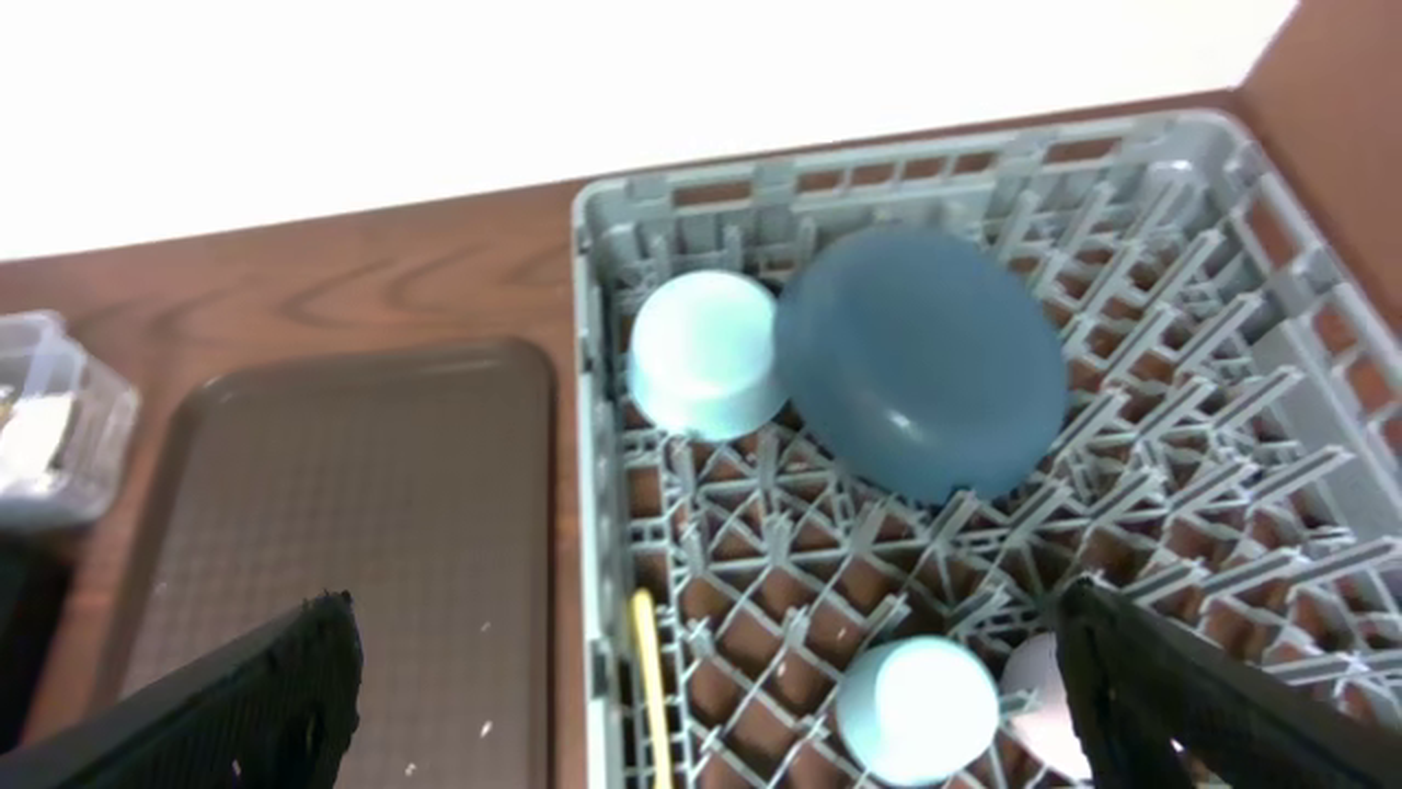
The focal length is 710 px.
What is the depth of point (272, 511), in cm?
51.9
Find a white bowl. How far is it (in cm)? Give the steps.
Position in the image: (704, 382)
Endpoints: (693, 272), (711, 438)
Span in pixels = sqrt((711 - 693)**2 + (438 - 272)**2) = 167 px
Actual span ~ 11.1 cm
Distance = focal length * actual span / span in pixels = 710 * 11.1 / 167 = 47.2 cm
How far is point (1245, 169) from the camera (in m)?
0.499
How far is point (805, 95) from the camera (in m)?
0.614
